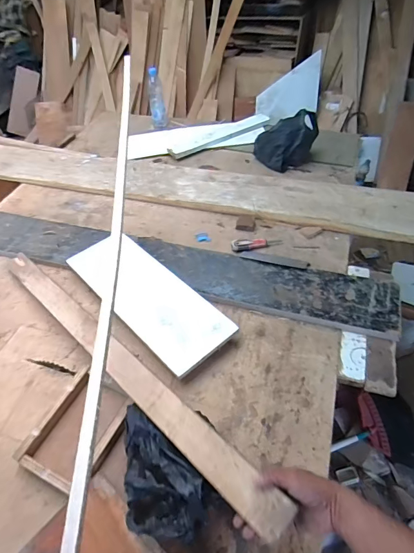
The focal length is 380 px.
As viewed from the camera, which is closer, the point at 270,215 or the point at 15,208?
the point at 270,215

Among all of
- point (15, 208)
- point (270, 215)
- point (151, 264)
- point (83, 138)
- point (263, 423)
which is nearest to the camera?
point (263, 423)

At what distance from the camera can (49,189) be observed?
142.3 centimetres

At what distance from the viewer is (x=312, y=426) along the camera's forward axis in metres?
0.760

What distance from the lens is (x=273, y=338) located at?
916 millimetres

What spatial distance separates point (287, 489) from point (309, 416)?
0.839 ft

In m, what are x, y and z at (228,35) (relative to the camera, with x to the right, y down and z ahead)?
(0.143, -1.590, 2.526)

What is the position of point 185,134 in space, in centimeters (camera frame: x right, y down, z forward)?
(-9.0, -58.7, 158.6)

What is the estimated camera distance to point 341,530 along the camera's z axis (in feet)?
1.675

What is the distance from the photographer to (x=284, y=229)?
3.961ft

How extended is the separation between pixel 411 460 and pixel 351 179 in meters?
1.019

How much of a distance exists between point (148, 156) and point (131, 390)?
1063 mm

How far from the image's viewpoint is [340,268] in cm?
107.5

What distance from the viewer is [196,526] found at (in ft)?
1.811

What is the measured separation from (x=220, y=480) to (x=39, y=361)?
1.749 feet

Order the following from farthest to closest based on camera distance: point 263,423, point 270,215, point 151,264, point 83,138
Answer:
point 83,138 → point 270,215 → point 151,264 → point 263,423

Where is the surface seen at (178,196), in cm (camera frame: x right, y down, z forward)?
(-9.7, -26.8, 128.7)

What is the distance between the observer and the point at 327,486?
0.537 m

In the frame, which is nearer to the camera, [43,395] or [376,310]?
[43,395]

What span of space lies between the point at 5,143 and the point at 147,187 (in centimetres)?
70.3

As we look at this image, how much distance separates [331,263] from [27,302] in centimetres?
84.8

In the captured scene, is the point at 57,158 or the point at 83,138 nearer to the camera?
the point at 57,158

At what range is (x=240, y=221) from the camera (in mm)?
1227
